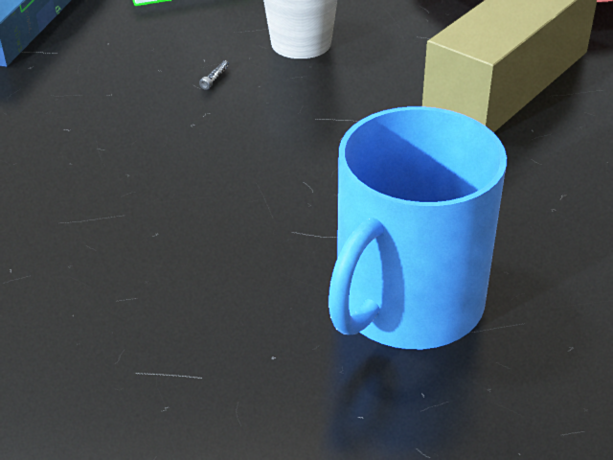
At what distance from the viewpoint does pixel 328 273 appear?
1.947 feet

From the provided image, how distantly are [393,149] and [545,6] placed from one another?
227 millimetres

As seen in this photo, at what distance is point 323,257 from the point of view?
0.60m

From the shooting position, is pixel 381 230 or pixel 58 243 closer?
pixel 381 230

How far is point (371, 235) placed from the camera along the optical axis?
48.8cm

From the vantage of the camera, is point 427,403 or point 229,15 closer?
point 427,403

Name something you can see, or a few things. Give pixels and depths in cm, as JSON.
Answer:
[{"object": "bolt", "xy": [213, 76], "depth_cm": 74.8}, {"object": "block", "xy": [504, 56], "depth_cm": 66.1}]

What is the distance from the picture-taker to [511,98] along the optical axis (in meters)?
0.70

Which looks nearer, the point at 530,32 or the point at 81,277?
the point at 81,277

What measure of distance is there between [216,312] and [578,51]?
373mm

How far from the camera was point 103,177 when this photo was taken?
0.67m

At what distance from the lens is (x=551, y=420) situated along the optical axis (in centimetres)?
50.9

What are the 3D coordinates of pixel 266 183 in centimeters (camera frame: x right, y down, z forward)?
(-2.6, -3.1, 66.0)

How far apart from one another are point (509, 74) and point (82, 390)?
1.159 ft

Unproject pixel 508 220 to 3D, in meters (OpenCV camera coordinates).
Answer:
(0.127, -0.006, 0.628)

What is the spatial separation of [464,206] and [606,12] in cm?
42.0

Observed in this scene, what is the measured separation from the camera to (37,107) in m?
0.73

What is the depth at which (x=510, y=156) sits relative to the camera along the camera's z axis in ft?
2.23
